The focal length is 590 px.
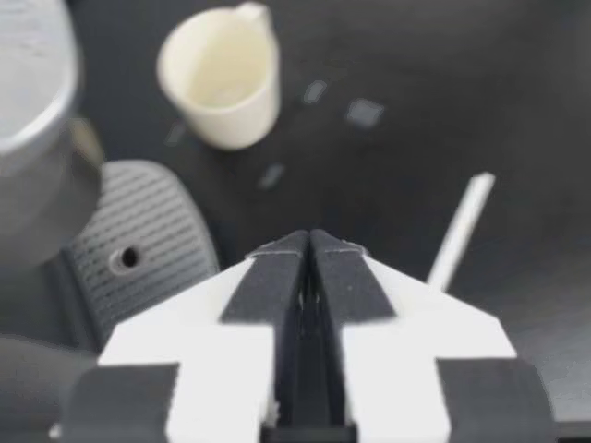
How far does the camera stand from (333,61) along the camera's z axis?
1.588 feet

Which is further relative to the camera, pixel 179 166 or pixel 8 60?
pixel 179 166

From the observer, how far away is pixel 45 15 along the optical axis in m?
0.180

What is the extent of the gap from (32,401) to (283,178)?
0.236m

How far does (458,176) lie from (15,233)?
328mm

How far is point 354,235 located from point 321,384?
0.112 meters

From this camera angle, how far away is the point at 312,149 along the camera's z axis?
0.466 m

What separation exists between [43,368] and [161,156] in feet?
0.681

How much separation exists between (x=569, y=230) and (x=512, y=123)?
9.4 centimetres

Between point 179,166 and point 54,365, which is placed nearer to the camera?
point 54,365

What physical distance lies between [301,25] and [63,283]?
0.278 metres

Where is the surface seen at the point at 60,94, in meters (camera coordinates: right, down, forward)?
(-0.074, -0.036, 0.172)

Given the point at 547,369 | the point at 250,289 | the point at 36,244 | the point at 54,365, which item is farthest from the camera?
the point at 547,369

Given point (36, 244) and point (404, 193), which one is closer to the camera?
point (36, 244)

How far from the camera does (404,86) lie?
1.559ft

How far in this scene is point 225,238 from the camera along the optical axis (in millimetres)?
450

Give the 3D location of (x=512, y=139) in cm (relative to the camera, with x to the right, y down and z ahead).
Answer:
(15.5, -6.1, 45.9)

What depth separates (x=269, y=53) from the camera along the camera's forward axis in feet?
1.356

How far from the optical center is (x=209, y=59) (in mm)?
449

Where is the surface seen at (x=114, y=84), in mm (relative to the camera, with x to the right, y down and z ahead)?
(-166, -112, 491)

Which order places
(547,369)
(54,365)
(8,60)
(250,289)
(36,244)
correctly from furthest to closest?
1. (547,369)
2. (54,365)
3. (36,244)
4. (8,60)
5. (250,289)

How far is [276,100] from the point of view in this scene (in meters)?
0.452

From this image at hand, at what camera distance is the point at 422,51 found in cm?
48.2
